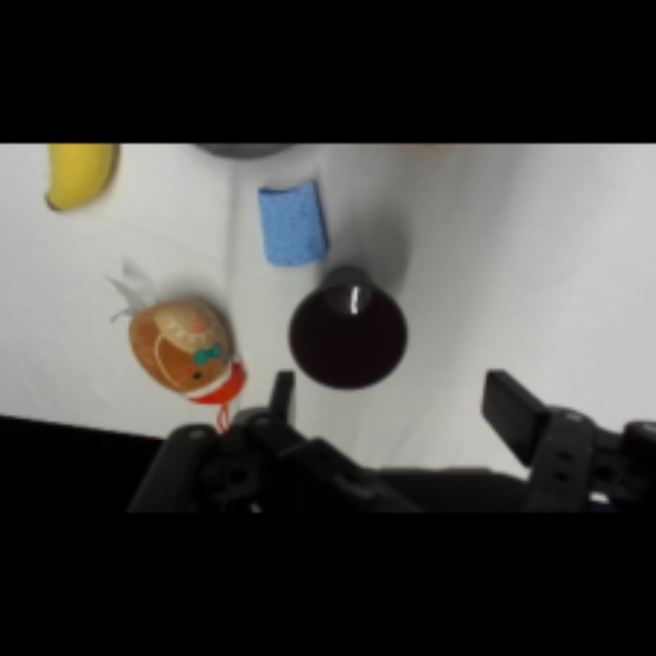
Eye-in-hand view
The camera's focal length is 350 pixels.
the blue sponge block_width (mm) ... 54
